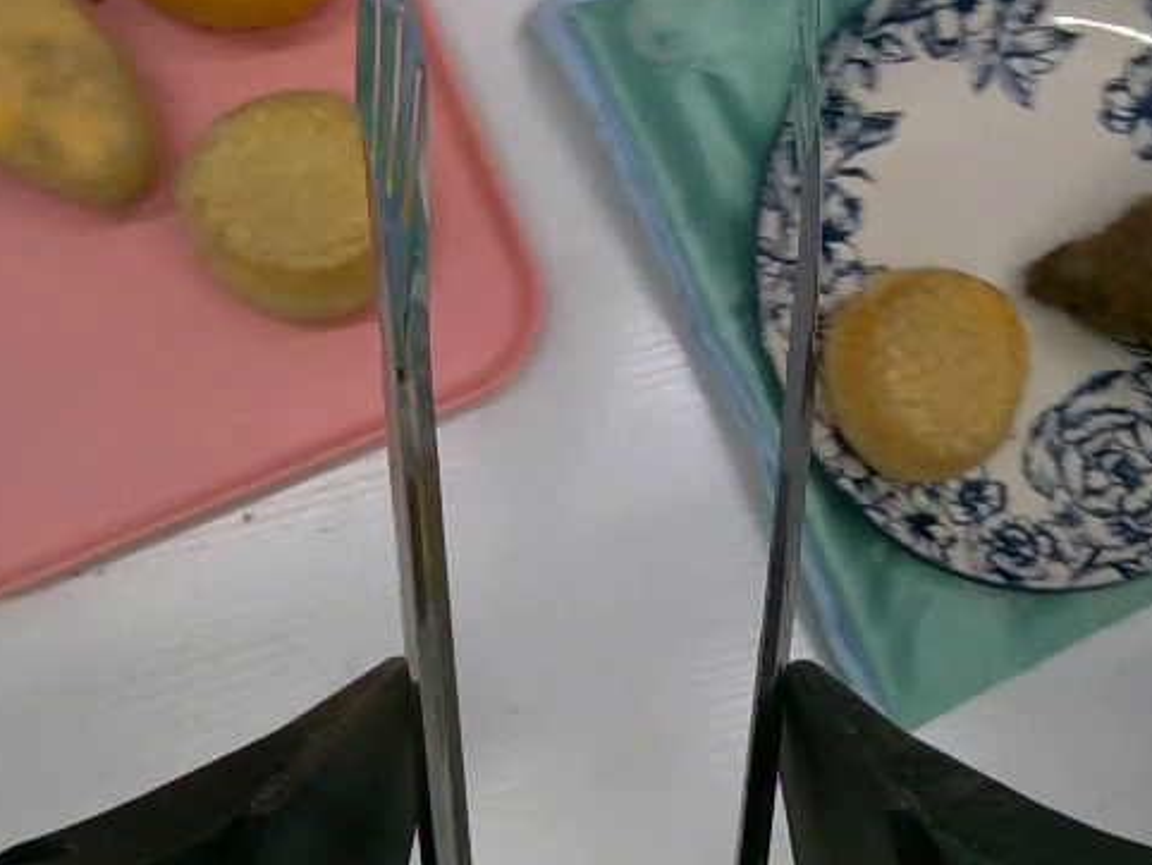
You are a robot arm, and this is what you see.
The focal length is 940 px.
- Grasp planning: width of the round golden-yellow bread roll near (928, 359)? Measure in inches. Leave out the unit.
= 2.4
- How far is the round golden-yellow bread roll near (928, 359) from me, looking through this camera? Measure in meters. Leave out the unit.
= 0.278
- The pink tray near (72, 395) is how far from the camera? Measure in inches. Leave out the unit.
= 11.1
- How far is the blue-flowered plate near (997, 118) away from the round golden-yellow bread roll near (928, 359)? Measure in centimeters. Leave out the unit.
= 10.4
